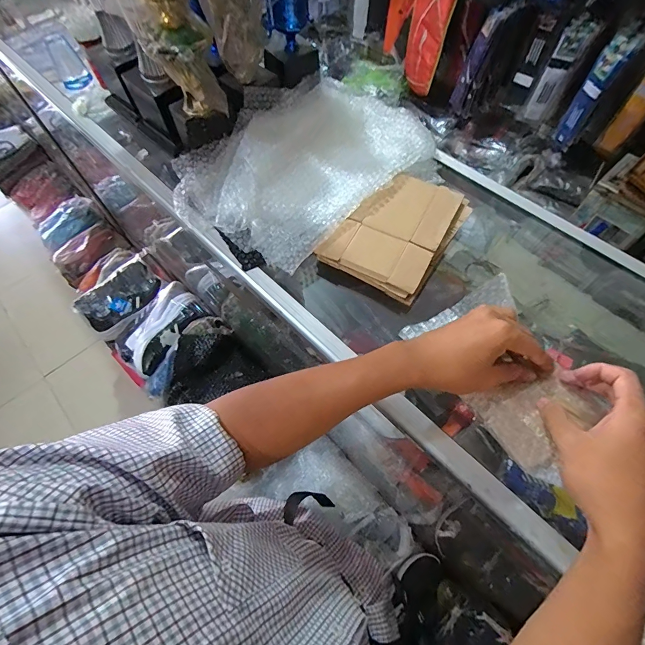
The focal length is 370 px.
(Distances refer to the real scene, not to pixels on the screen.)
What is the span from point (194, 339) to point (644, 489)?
3.307 ft

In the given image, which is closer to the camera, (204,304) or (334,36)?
(204,304)

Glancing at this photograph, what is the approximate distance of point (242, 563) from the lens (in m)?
0.295

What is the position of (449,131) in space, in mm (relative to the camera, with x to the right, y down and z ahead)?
(673, -1008, 1952)

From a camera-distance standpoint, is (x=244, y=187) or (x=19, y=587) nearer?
(x=19, y=587)

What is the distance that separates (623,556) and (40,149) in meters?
2.660

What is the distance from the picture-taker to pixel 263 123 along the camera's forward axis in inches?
25.67

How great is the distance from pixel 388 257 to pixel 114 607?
1.542 feet

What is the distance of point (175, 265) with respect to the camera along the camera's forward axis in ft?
4.645

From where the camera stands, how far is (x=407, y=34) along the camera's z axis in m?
1.861

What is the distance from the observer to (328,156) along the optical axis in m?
0.647

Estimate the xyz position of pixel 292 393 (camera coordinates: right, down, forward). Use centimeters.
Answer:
(-3.1, 7.5, 38.7)

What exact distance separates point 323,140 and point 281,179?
4.98 inches

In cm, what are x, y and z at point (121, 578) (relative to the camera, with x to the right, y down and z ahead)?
(-12.2, 15.5, 22.4)

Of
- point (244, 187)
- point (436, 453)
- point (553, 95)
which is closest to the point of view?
point (436, 453)

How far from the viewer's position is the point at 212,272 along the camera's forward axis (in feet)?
3.960

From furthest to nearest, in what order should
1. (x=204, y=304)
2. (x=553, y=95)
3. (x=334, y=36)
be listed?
(x=334, y=36) > (x=553, y=95) > (x=204, y=304)

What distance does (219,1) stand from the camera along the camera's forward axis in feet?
1.693

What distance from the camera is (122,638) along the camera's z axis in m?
0.200

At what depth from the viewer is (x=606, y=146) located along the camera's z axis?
154.3cm

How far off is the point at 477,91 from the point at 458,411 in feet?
5.609

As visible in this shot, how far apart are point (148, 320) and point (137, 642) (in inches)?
41.72

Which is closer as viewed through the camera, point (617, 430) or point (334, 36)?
point (617, 430)
